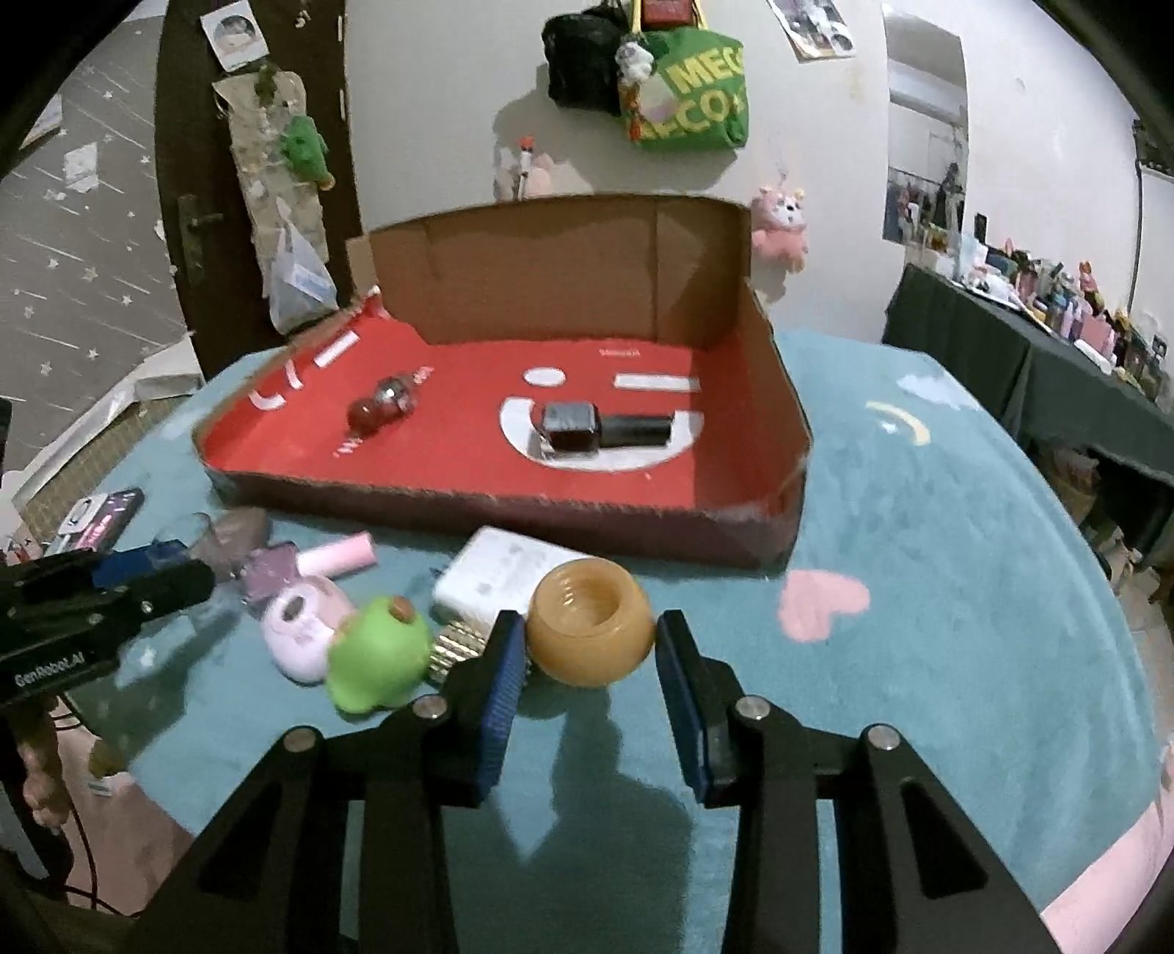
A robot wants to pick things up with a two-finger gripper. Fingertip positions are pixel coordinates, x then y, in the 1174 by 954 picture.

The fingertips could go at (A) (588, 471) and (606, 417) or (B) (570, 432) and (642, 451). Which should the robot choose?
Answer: A

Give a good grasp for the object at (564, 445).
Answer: [[529, 451], [682, 453]]

